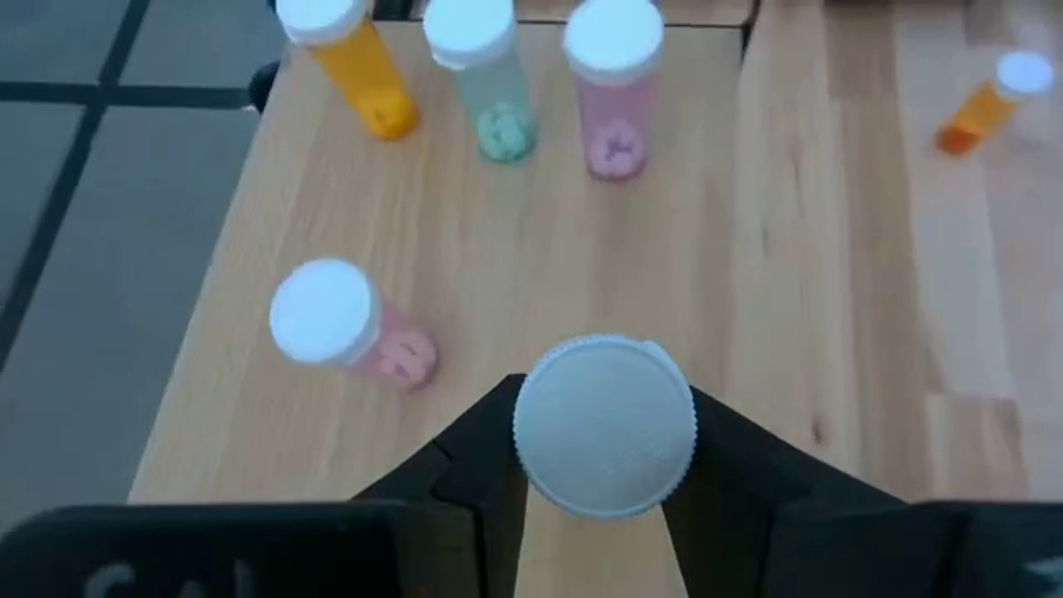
Which side of the white cap @ x=603, y=414, left or right from the camera's view, can a gripper come in from sideways with no risk of bumping the pink bottle @ x=338, y=326? Right
If this picture were rotated 90 degrees counterclockwise, which of the white cap @ x=603, y=414 or the small orange bottle @ x=326, y=25 would be further left? The small orange bottle
When the white cap @ x=603, y=414 is pulled away from the small orange bottle @ x=326, y=25, which side of the white cap @ x=603, y=414 goes last, right or left? Left
If this scene were split into depth-ordered layers for compositing, would the layer for the small orange bottle @ x=326, y=25 sit above the layer for the white cap @ x=603, y=414? No
Splitting the photo down the middle, which half would be wrong to throw away if the small orange bottle @ x=326, y=25 is needed, right or left? Left
If a grayscale depth render shows close things white and distant things black, which would be whiter, the small orange bottle @ x=326, y=25 or the white cap @ x=603, y=414? The white cap
